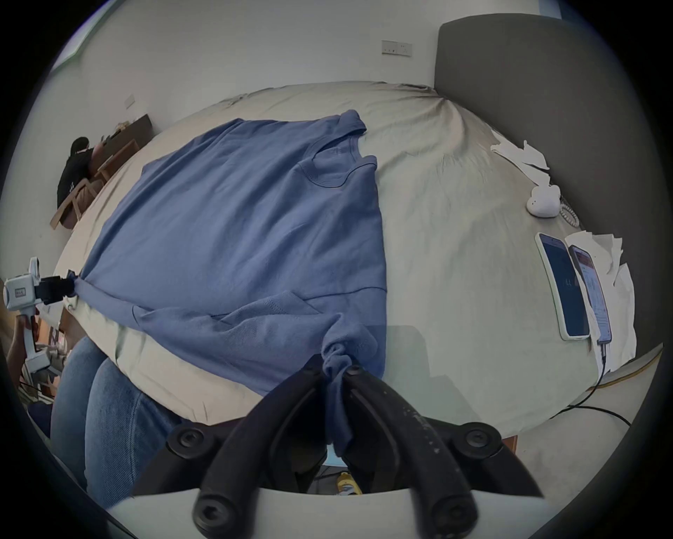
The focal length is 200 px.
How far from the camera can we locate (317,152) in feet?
0.88

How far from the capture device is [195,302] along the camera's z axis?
157mm

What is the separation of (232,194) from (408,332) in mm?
254

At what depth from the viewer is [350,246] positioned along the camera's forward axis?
0.575 ft

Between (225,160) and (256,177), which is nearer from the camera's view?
(256,177)

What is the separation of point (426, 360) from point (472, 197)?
0.715 feet

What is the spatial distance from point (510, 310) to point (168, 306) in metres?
0.34

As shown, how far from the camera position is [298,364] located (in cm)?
12.8

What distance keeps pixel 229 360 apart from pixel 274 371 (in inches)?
1.57

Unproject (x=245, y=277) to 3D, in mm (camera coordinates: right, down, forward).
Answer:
(-79, 6, 162)

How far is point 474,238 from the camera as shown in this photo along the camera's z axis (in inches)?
7.11

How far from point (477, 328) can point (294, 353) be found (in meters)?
0.15

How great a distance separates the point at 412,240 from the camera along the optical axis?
182 mm

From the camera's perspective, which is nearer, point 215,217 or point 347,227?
point 347,227

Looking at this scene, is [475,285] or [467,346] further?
[475,285]

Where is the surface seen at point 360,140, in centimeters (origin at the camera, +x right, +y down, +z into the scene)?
(4.2, -22.6, 30.1)

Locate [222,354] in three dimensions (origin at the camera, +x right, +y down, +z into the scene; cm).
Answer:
(-9.1, 6.7, 13.2)

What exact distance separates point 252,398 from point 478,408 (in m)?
0.18

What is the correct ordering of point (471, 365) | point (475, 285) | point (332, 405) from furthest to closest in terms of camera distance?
point (475, 285) → point (471, 365) → point (332, 405)

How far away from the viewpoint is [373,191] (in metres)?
0.21

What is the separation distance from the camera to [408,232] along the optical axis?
0.19 metres

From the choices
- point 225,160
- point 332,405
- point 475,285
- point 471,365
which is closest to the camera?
point 332,405

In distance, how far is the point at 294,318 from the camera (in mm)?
143
